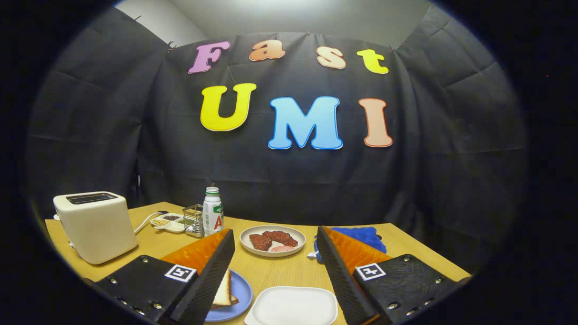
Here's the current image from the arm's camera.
Question: need distance the surface at (168,144) to the surface at (391,120)
[cm] A rough figure will do.
Answer: approx. 125 cm

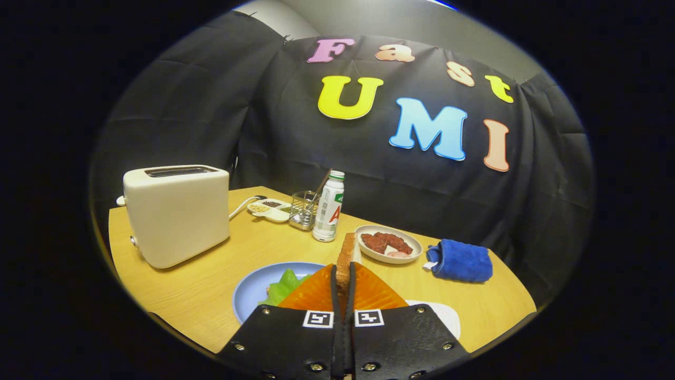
Question: need distance the surface at (288,110) to the surface at (386,312)
[cm] A rough figure will do.
Answer: approx. 102 cm

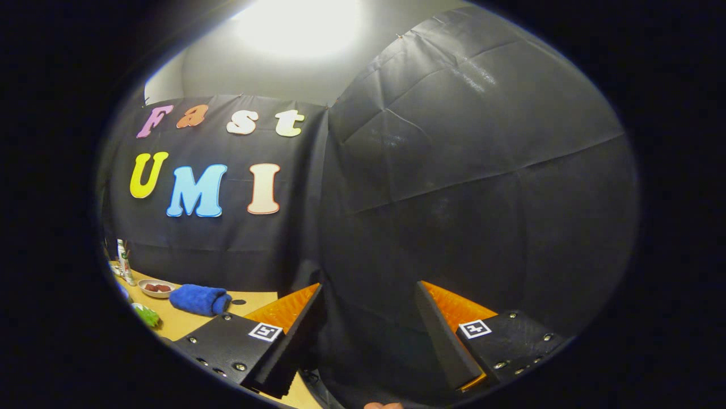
Question: need distance the surface at (268,92) to the surface at (275,90)
[cm] A rough figure will do.
Answer: approx. 4 cm

